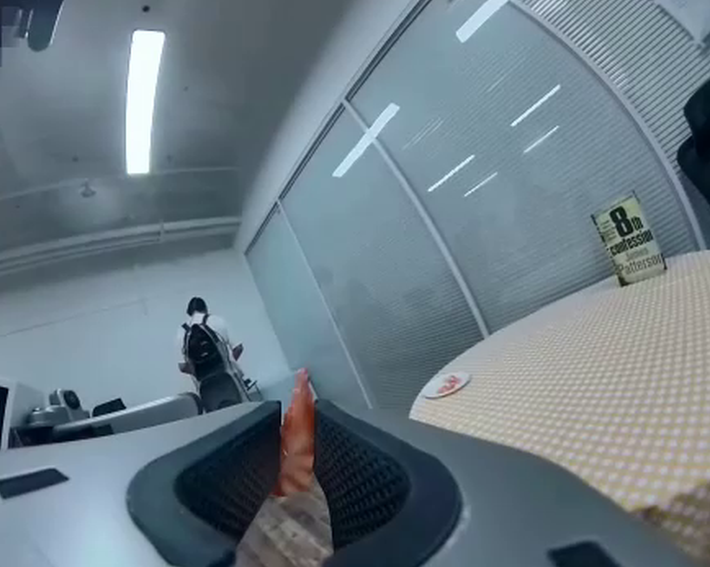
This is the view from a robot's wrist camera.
Between the spot at 398,111 and the spot at 264,286, the one more in the foreground is the spot at 398,111.
From the viewpoint of this photo, the spot at 210,308 is 2.5 m away.
In camera coordinates, the spot at 417,335 has a depth of 1.6 m.
